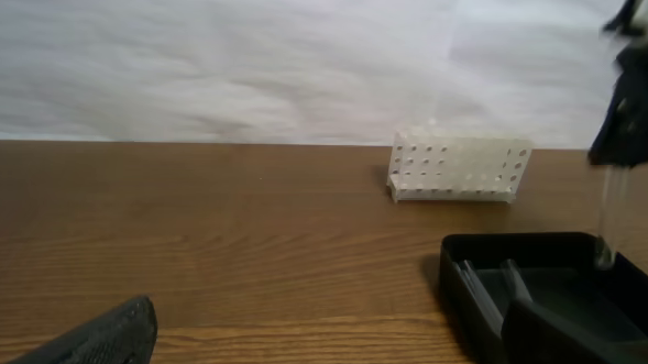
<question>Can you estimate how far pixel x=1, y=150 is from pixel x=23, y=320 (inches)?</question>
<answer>A straight line from pixel x=23, y=320 to pixel x=1, y=150 would be 15 inches long.</answer>
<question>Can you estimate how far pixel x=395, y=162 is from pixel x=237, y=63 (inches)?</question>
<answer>A straight line from pixel x=237, y=63 to pixel x=395, y=162 would be 11 inches long.</answer>
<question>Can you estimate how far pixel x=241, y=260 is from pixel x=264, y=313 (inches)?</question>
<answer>A straight line from pixel x=264, y=313 to pixel x=241, y=260 would be 3 inches long.</answer>
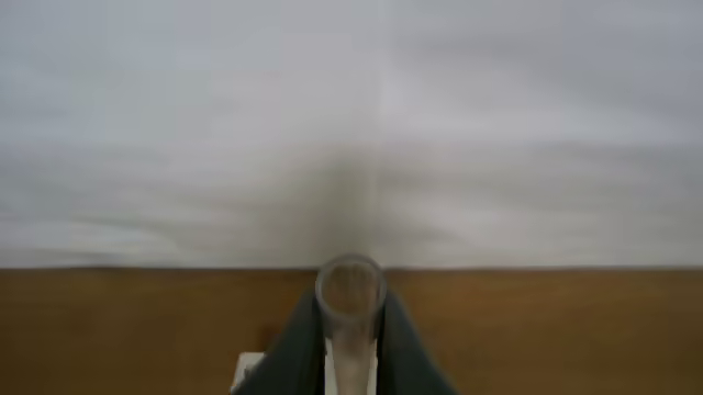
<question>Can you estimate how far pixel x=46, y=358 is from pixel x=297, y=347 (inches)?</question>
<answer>A straight line from pixel x=297, y=347 to pixel x=46, y=358 would be 20 inches long.</answer>
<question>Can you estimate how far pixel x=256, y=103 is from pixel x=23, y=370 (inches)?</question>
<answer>A straight line from pixel x=23, y=370 to pixel x=256, y=103 would be 16 inches long.</answer>
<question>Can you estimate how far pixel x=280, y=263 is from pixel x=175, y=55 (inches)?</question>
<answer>A straight line from pixel x=175, y=55 to pixel x=280, y=263 would be 12 inches long.</answer>
